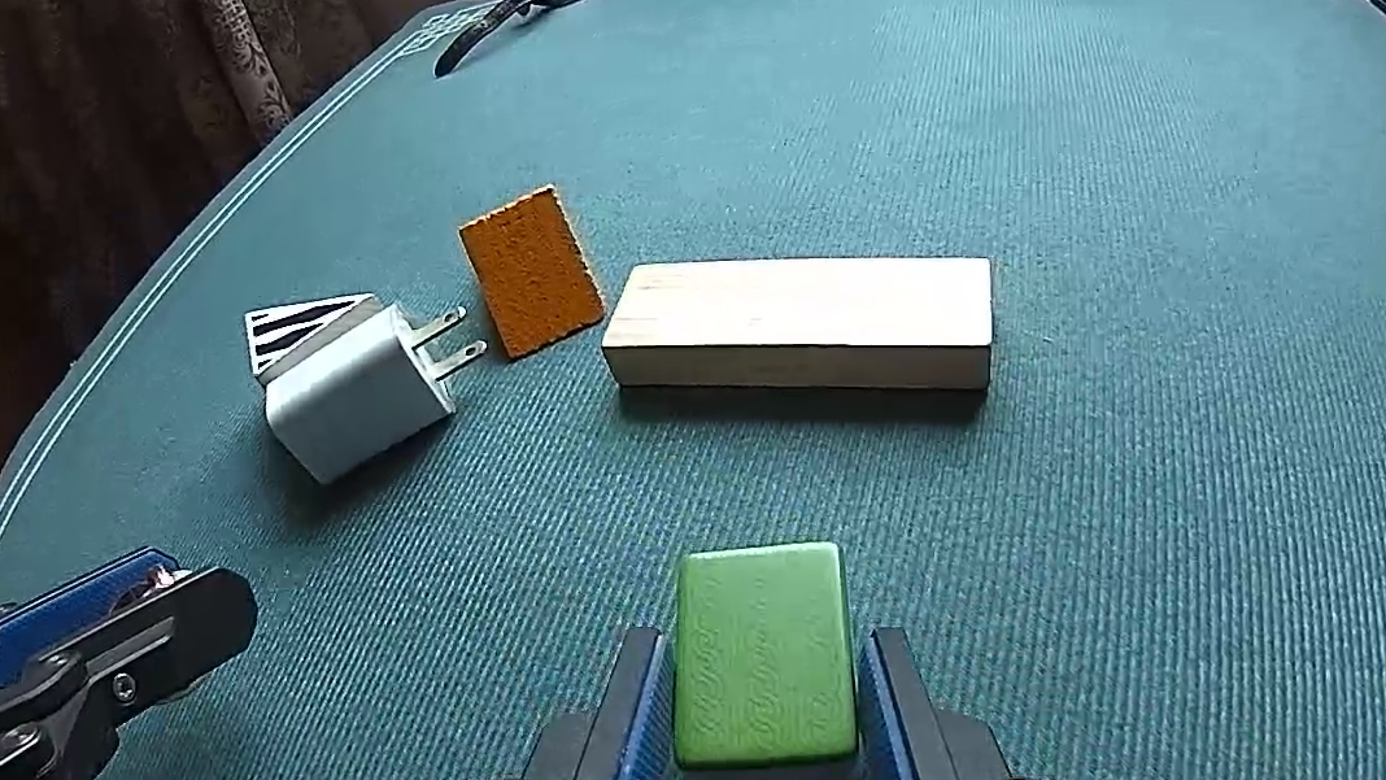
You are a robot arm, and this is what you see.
- Dragging both straight at the camera, does the green block @ (763, 656) reach it after the wooden block @ (893, 322)?
[a] no
[b] yes
- a
- If the camera moved only as far as the wooden block @ (893, 322) is away, would it still fall short of the green block @ (763, 656)?
[a] yes
[b] no
- b
